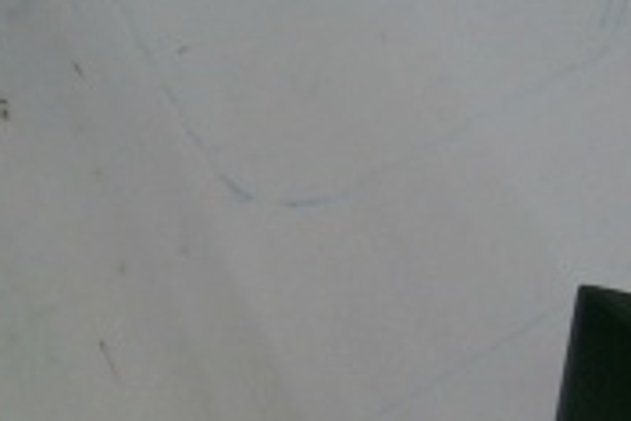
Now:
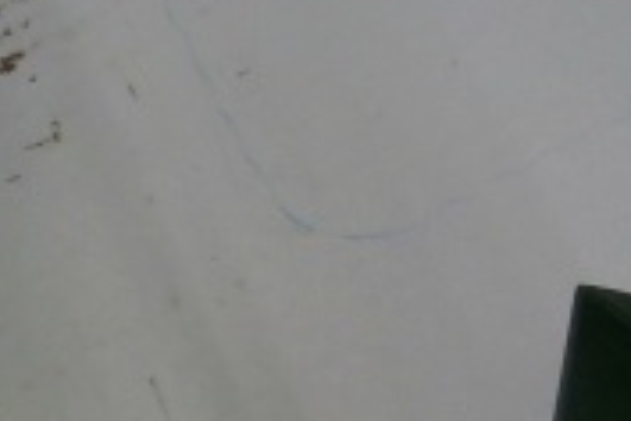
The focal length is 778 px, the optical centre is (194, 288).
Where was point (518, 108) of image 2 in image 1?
[446, 79]
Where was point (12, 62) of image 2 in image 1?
out of view
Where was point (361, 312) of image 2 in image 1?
[300, 274]
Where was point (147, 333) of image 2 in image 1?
[97, 300]
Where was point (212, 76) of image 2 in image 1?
[154, 53]
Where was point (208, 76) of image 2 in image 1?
[151, 53]
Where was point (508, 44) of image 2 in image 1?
[435, 18]
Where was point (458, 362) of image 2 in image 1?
[391, 318]
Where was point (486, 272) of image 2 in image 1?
[417, 234]
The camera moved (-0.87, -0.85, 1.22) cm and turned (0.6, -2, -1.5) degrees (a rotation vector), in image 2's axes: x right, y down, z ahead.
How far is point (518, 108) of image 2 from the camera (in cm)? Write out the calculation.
Same point in image 1: (446, 79)
Lens distortion: small
Corrected for the turn = (446, 79) rotated by (-0.6, 2, 1.5) degrees = (481, 92)
Parallax in x = 481 − 518 = -37 px
Pixels from centre = 481 − 194 = 287 px
Depth = (focal length × move right − pixels from centre × move ahead) / parallax = (778 × (-0.87) − 287 × 1.22) / (-37) = (-676.86 − 350.14) / (-37) = -1027 / (-37) = 27.8 cm
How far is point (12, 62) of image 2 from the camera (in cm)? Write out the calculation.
Same point in image 1: out of view, so can't triangulate
Depth ≈ 27.6 cm
